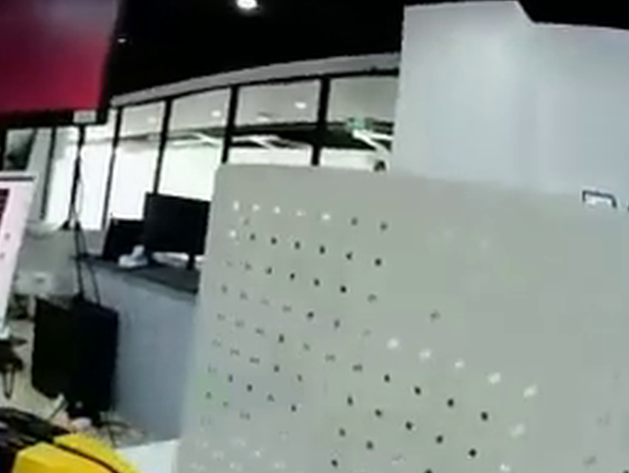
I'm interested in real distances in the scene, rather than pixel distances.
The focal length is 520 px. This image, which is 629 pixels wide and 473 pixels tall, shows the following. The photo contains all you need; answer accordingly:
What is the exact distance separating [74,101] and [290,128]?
3.849m

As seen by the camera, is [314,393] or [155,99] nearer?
[314,393]

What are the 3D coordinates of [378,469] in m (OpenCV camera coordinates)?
(0.051, 0.163, 0.346)

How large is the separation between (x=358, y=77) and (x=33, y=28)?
3.556 meters

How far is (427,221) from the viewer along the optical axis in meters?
0.349

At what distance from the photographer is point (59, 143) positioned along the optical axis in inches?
226.18

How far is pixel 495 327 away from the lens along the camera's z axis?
310mm

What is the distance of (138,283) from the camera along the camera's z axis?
7.696 feet

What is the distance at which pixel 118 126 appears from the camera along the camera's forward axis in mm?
5603

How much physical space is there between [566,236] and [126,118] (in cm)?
602.9

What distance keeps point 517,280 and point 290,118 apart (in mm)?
4190

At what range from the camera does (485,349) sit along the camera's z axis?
1.024ft

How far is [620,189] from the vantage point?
2.301 metres

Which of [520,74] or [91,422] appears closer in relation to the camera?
[91,422]

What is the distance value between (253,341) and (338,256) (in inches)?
4.50

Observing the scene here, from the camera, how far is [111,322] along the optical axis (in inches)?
93.27

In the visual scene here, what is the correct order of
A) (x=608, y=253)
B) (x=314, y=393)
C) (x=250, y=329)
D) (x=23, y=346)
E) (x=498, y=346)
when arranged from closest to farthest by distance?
(x=608, y=253), (x=498, y=346), (x=314, y=393), (x=250, y=329), (x=23, y=346)

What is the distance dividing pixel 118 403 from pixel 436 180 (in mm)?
2427

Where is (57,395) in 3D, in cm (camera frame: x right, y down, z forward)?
(-130.9, 79.2, 232.4)

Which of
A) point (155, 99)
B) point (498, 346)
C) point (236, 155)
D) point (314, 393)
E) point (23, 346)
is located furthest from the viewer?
point (155, 99)

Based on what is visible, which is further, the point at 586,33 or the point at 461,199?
the point at 586,33

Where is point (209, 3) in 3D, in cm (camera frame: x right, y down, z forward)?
(-72.6, -189.8, 381.5)

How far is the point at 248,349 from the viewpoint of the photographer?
441mm
